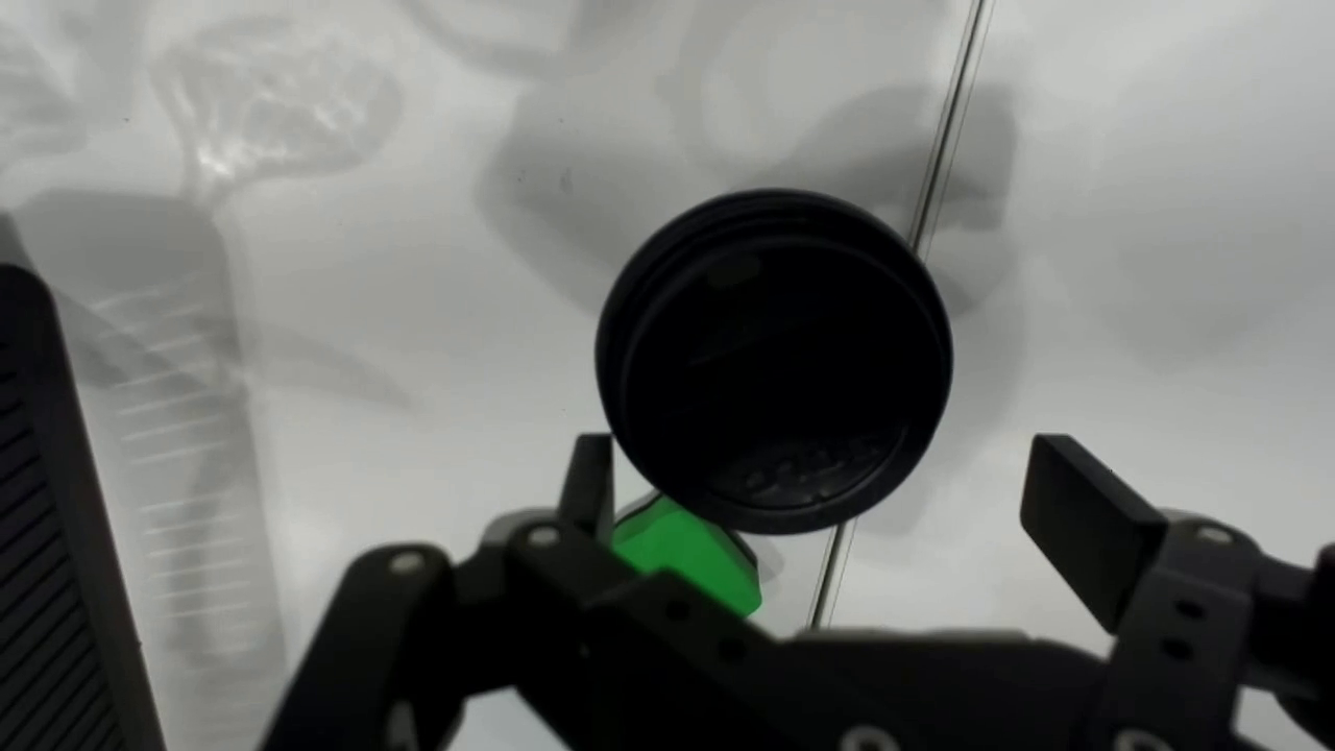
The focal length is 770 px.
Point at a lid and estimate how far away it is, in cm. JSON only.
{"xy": [775, 360], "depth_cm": 16.0}
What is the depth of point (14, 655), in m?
0.245
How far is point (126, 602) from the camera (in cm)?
30.1
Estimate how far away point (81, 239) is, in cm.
24.6
